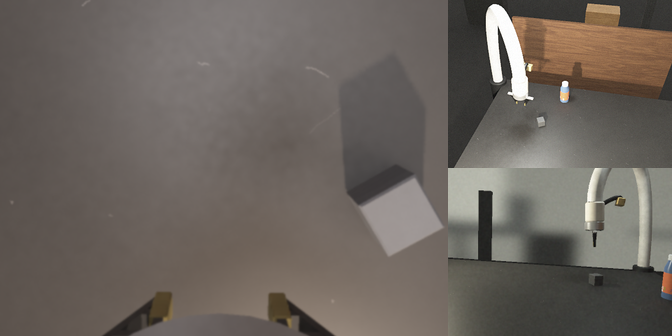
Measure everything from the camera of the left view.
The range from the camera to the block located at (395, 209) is 0.218 metres.
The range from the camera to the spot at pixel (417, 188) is 0.215 metres.
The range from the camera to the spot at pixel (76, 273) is 0.267 metres.
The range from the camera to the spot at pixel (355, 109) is 0.240 metres.
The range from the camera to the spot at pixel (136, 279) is 0.266 metres.
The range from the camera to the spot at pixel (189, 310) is 0.267 metres.
